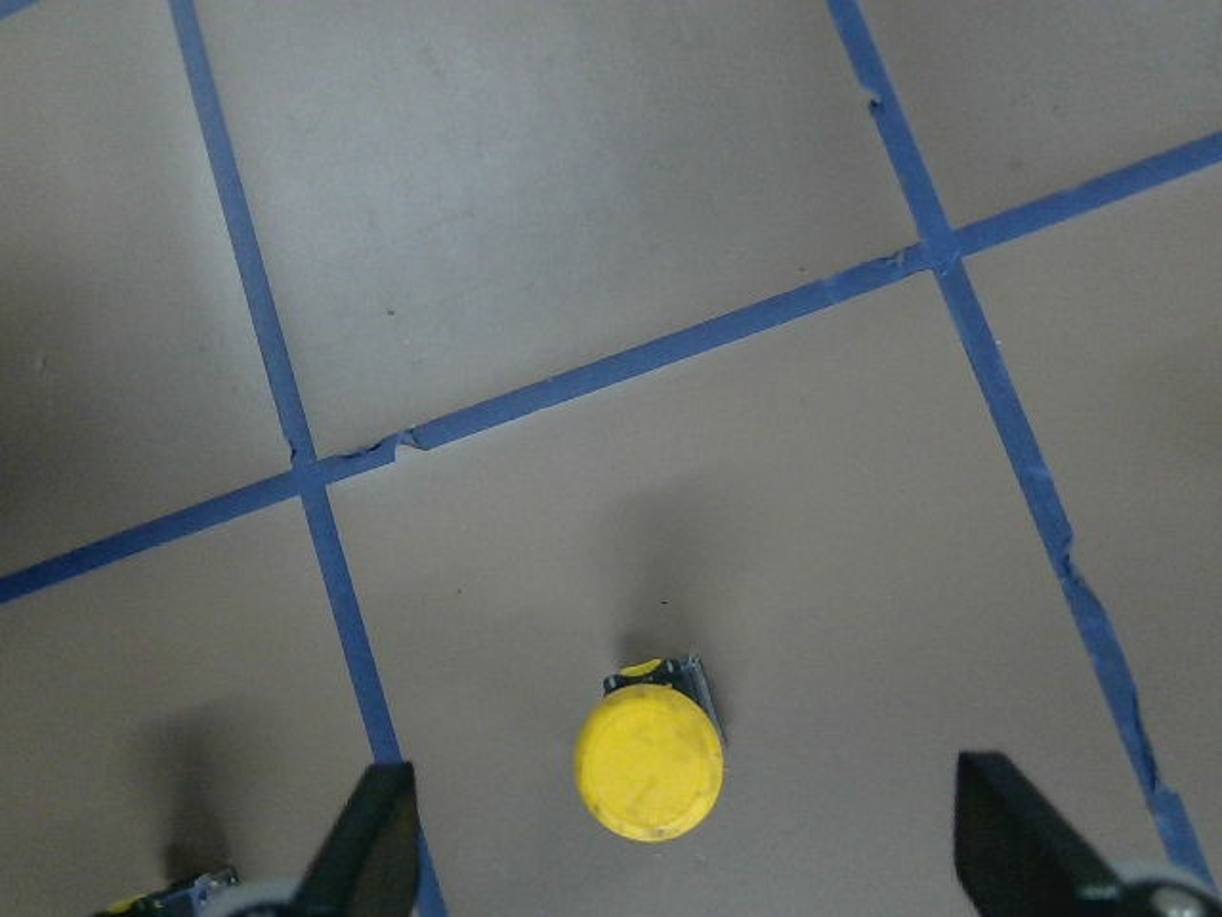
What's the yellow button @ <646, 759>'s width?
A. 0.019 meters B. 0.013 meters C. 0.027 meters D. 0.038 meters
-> D.
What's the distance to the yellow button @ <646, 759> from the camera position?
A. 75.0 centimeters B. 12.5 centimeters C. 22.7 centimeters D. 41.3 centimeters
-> C.
